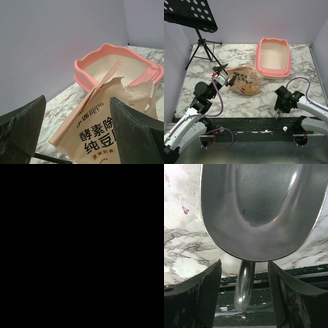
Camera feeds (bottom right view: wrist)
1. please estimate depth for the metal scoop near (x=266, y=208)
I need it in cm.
12.5
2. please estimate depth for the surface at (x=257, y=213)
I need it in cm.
12.8
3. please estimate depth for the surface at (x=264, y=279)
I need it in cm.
19.5
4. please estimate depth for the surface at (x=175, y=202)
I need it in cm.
13.8
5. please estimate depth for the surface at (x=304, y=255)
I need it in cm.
15.5
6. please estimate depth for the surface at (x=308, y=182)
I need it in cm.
9.8
